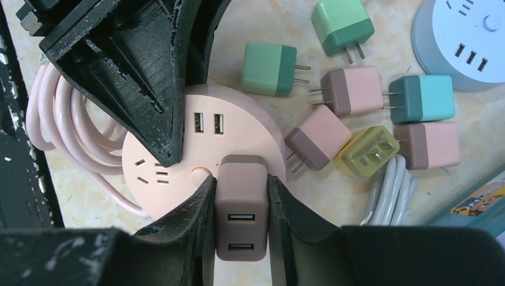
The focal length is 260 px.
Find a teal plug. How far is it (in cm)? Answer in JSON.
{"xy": [421, 93], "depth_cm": 22.5}
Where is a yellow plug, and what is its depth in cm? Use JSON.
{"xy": [372, 147], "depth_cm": 20.2}
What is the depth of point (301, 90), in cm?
24.8
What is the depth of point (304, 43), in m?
0.250
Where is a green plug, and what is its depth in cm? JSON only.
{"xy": [340, 18], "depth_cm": 22.5}
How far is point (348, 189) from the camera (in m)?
0.245
